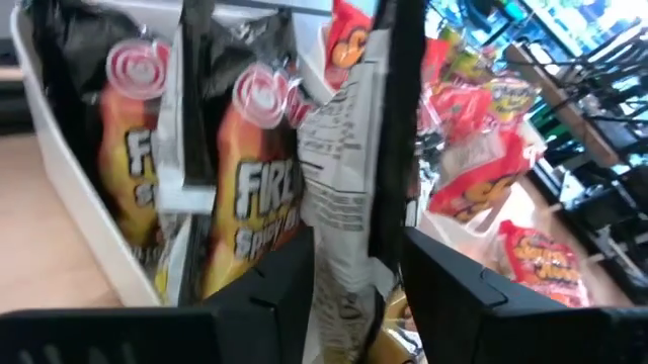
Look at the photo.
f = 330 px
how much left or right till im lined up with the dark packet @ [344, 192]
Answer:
0.5cm left
